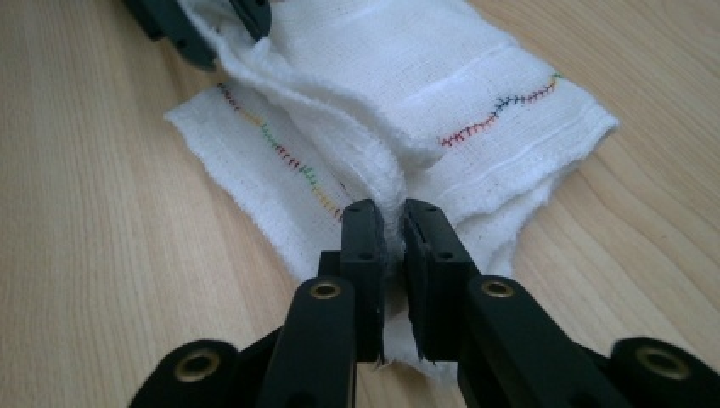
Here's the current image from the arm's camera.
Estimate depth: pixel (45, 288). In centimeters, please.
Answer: 13.3 centimeters
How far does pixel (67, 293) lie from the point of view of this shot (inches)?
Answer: 5.2 inches
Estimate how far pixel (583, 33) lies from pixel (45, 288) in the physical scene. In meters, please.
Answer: 0.275 meters
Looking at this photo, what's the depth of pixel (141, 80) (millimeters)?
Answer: 178 millimeters
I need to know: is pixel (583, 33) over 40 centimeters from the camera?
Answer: no
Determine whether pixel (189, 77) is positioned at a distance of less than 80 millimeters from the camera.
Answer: no
